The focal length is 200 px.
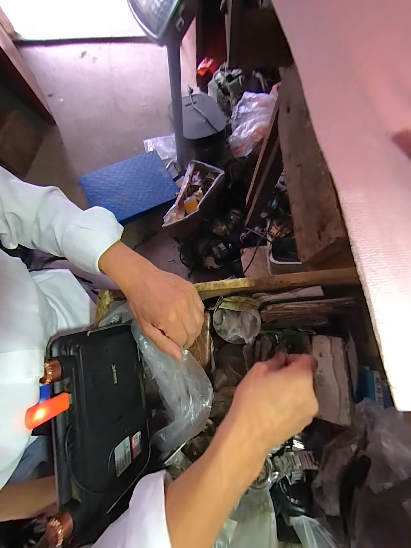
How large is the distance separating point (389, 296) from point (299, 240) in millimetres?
246

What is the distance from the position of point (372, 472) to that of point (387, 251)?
262mm

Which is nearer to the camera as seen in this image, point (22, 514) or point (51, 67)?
point (22, 514)

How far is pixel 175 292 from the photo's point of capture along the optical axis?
27.1cm

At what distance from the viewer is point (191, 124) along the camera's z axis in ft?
3.31

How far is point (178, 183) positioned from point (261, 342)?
1.05 m

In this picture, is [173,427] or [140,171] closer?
[173,427]

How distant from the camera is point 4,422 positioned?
0.19 metres

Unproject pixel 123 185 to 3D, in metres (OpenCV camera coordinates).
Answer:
(-0.414, -0.449, 1.010)

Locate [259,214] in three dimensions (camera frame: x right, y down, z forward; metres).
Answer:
(0.258, -0.281, 0.948)

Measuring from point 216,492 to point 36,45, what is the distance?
1972 mm

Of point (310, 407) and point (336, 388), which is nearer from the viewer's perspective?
point (310, 407)

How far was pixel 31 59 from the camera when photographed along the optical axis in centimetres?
112.6

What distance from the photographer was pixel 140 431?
11.92 inches

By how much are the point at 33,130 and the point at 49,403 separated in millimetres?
1582

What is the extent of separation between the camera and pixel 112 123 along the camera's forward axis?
119.1 centimetres

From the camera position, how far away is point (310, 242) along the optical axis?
35.9cm

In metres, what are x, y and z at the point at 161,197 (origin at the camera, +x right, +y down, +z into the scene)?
(-0.225, -0.394, 1.032)

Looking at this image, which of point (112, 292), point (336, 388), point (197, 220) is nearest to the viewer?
point (336, 388)

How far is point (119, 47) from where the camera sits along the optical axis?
1.20 meters

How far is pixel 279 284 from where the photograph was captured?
29.0cm

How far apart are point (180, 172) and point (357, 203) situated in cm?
108.5

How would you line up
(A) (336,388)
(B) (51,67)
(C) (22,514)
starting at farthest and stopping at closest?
(B) (51,67) → (C) (22,514) → (A) (336,388)
